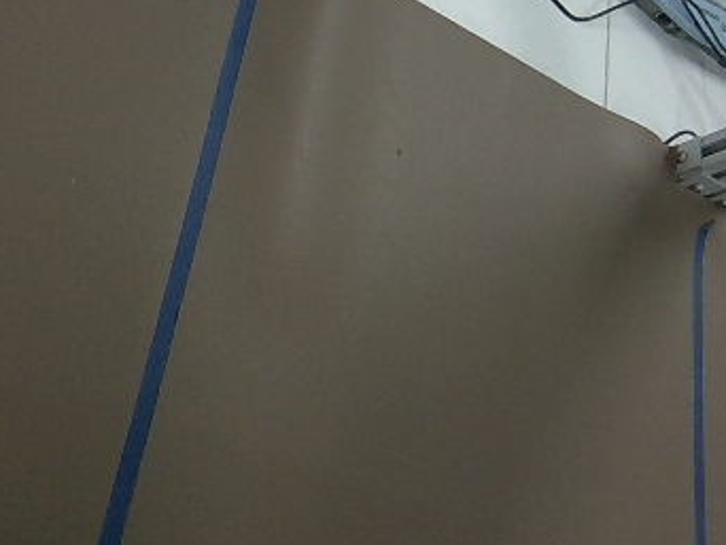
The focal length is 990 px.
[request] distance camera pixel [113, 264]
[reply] The camera is 473 millimeters from pixel [113, 264].
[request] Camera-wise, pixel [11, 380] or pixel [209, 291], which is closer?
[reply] Pixel [11, 380] is closest.
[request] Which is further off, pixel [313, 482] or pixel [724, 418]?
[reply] Pixel [724, 418], it's more distant.
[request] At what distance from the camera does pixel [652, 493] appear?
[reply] Estimated at 656 millimeters.
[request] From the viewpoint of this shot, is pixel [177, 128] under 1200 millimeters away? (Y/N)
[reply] Y
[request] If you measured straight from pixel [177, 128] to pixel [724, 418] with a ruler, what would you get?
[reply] roughly 446 millimeters
